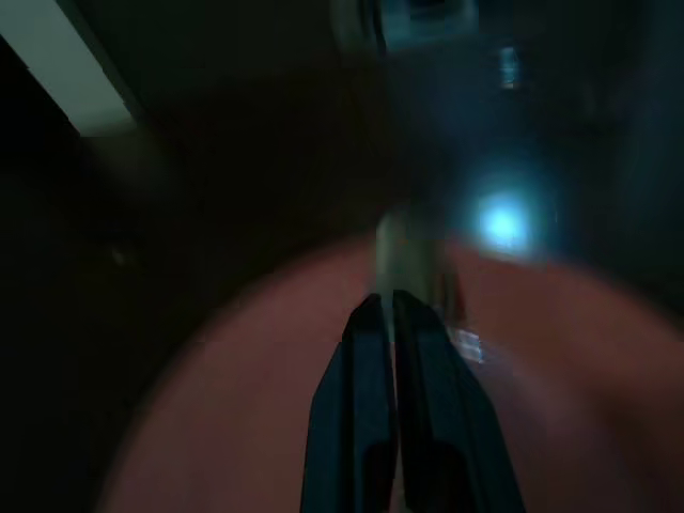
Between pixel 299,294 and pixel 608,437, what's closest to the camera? Depth-wise, of pixel 299,294 and pixel 608,437, the nearer is pixel 608,437.
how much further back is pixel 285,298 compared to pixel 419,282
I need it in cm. Subtracting the depth of pixel 419,282 from that of pixel 285,298 gives 5.6 cm.
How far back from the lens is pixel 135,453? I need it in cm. The range from the camera to pixel 135,453 is 15.7 cm.
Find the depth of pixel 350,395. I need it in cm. The depth of pixel 350,395 is 7.4 cm.
